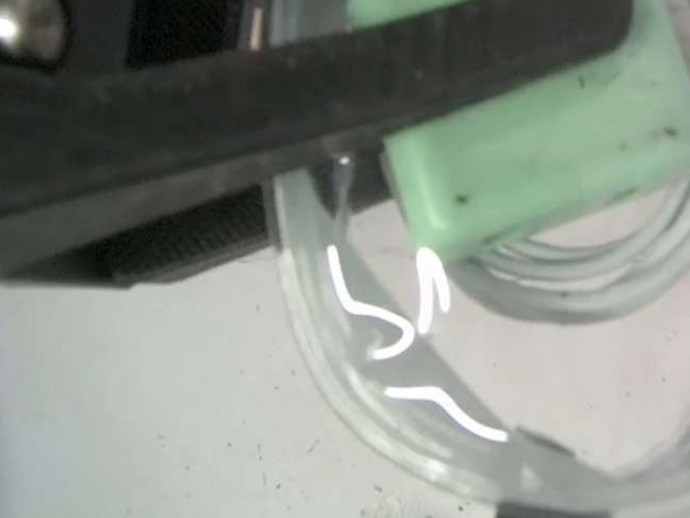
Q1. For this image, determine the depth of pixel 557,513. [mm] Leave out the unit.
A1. 90

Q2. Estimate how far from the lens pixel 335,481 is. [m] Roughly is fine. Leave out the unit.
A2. 0.34

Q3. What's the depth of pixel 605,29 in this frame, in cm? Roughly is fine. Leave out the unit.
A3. 8

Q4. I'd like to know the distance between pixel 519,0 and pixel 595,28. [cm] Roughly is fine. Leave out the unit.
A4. 1

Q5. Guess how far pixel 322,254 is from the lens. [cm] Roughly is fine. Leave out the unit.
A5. 10

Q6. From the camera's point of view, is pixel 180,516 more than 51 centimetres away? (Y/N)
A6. N

